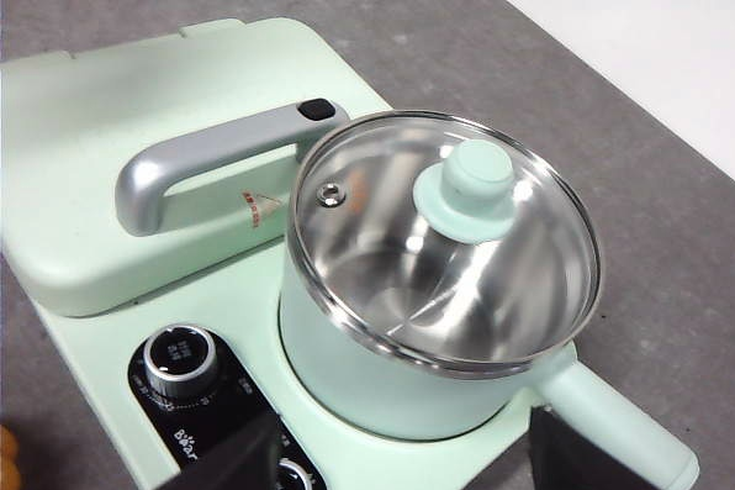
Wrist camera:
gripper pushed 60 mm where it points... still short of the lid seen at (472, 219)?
Yep

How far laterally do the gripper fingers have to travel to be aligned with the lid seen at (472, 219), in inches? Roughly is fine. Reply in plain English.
The lateral move that lines the hand up with the lid seen at (472, 219) is 1 in to the right.

